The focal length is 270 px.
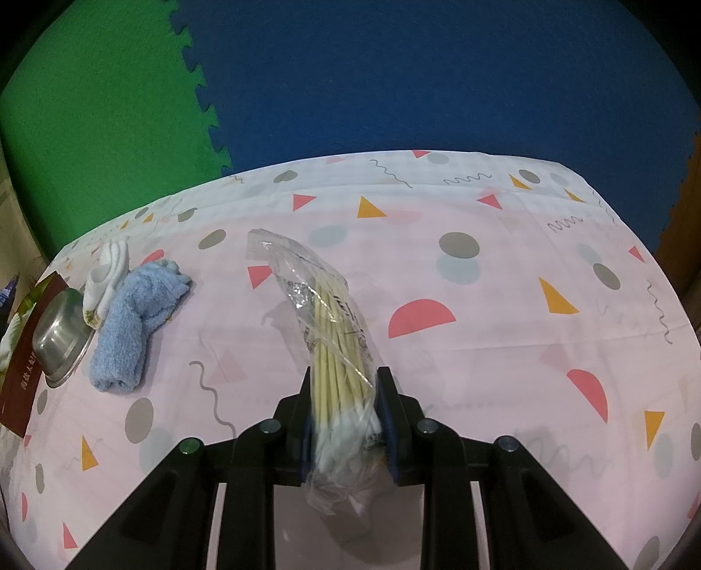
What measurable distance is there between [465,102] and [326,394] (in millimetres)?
380

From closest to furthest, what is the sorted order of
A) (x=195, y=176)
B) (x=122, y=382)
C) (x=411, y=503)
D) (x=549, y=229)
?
(x=411, y=503)
(x=122, y=382)
(x=549, y=229)
(x=195, y=176)

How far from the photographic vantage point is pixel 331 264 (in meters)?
0.187

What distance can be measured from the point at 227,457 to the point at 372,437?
0.046 meters

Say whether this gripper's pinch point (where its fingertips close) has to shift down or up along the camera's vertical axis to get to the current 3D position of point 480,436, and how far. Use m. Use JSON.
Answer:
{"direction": "down", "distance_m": 0.024}

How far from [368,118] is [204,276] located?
282mm

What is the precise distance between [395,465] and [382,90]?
37.5cm

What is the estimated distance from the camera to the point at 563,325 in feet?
0.413

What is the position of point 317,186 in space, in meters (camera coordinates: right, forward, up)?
(-0.031, 0.272, 0.126)

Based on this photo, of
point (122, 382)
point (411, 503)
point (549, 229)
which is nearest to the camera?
point (411, 503)

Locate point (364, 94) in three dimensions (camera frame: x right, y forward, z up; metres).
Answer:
(0.024, 0.270, 0.267)

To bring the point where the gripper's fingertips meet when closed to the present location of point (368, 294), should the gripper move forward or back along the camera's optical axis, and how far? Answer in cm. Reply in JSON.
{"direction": "forward", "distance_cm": 3.5}

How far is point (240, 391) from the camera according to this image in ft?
0.431

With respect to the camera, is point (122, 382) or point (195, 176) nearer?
point (122, 382)

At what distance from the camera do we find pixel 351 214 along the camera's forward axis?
22.8 centimetres

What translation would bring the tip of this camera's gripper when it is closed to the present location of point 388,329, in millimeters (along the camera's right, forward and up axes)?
(22, 16, 22)

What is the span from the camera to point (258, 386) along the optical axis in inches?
5.22

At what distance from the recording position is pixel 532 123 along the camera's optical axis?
0.253 m

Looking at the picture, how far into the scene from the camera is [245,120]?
0.301 metres

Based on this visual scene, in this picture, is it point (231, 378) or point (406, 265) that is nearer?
point (231, 378)

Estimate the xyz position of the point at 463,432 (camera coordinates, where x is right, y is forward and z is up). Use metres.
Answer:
(0.053, 0.103, -0.059)

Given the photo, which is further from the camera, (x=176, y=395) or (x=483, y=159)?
(x=483, y=159)

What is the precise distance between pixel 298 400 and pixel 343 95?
35.3 cm

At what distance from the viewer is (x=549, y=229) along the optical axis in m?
0.188

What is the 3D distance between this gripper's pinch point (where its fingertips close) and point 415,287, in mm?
70

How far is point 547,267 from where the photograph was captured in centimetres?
15.9

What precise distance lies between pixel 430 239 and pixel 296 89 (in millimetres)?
277
